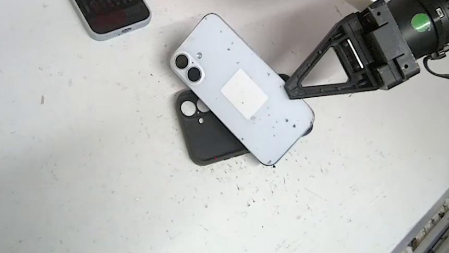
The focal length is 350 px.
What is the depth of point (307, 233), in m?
0.342
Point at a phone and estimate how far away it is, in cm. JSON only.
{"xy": [241, 89], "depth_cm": 36.0}
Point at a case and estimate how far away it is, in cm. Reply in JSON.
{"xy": [206, 138], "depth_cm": 35.6}
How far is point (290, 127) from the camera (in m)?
0.356
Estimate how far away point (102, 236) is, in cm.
28.7
